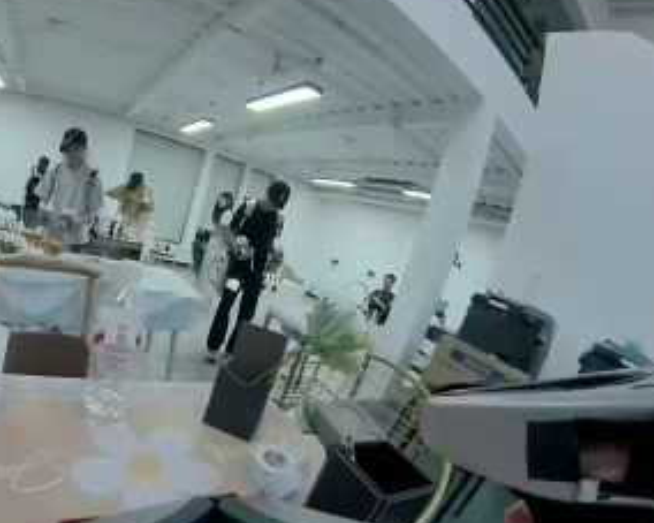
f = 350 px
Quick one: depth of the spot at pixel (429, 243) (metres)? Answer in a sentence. From the viewpoint of this photo, the spot at pixel (429, 243) is 2.65 meters away.
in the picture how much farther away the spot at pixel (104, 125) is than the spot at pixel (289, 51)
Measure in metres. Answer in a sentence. With the spot at pixel (289, 51) set to zero depth, the spot at pixel (104, 125) sits at 1.39 meters.
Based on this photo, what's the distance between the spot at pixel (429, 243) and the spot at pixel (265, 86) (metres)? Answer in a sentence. The real-world distance between the spot at pixel (429, 243) and the spot at pixel (265, 86) is approximately 2.61 meters.
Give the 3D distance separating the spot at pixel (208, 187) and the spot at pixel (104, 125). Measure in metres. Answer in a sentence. The direct distance between the spot at pixel (208, 187) and the spot at pixel (104, 125) works out to 1.87 meters.
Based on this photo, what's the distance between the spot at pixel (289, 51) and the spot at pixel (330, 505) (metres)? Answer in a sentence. The spot at pixel (289, 51) and the spot at pixel (330, 505) are 3.51 meters apart.
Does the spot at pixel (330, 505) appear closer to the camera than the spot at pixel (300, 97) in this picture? Yes
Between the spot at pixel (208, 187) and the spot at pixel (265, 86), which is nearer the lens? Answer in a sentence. Comparing how far the spot at pixel (265, 86) and the spot at pixel (208, 187) are from the camera, the nearer is the spot at pixel (265, 86).
